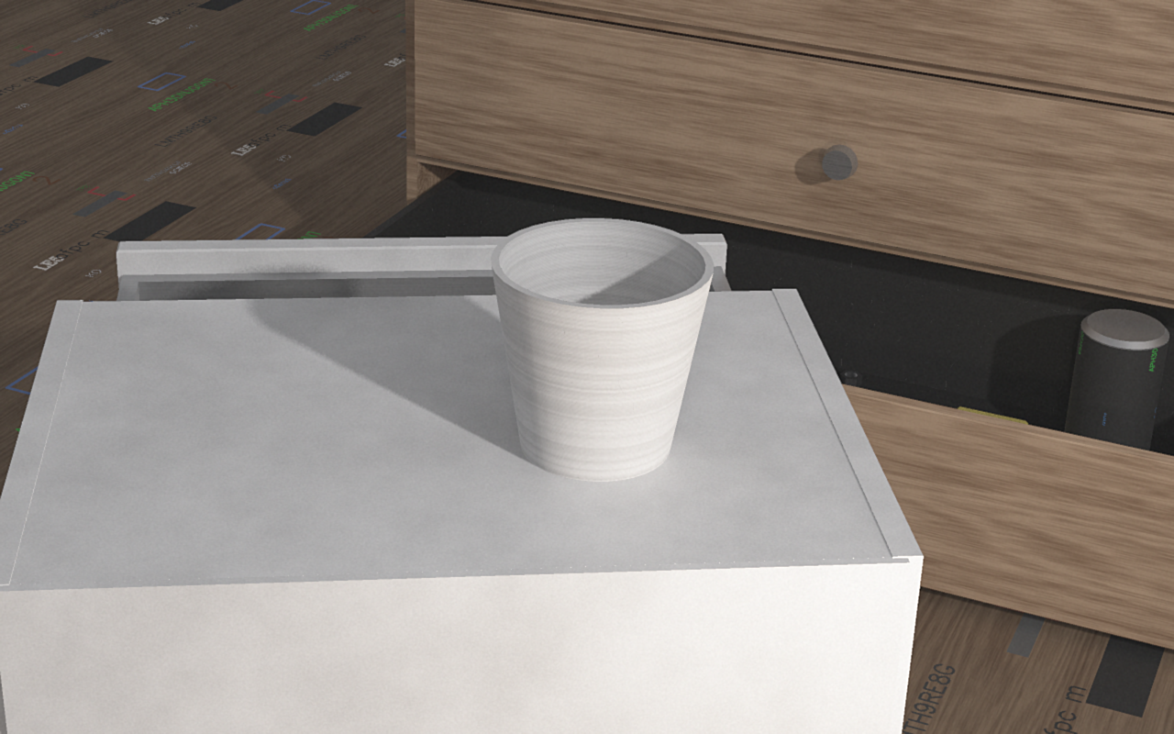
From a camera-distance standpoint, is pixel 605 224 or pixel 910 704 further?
pixel 910 704

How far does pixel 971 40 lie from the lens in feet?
4.999

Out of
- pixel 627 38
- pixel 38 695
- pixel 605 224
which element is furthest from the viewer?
pixel 627 38

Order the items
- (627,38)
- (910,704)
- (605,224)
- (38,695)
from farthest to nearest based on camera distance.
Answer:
1. (627,38)
2. (910,704)
3. (605,224)
4. (38,695)

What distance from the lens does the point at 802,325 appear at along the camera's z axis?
34.56 inches

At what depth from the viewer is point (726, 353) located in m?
0.852

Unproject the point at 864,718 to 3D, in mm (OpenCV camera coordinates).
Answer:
(100, 126, 738)

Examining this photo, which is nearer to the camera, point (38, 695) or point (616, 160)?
point (38, 695)

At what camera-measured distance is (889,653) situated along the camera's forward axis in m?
0.727

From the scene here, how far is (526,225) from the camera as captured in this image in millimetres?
1830

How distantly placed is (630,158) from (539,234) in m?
0.917

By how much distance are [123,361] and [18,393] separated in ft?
3.002

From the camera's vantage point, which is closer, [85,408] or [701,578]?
[701,578]

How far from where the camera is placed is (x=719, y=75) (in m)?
1.617

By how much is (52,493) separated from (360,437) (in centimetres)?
11.5

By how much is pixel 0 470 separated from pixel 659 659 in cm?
99.0

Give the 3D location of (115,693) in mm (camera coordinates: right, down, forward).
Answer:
(-160, 111, 699)

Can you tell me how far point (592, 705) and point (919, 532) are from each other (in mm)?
753

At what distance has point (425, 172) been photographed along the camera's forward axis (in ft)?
5.899

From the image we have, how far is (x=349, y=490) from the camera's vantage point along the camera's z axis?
0.742 meters

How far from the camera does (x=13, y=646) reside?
0.686m

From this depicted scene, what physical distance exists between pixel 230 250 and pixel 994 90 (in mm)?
755

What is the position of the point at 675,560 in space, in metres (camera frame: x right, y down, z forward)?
(0.030, 0.066, 0.707)
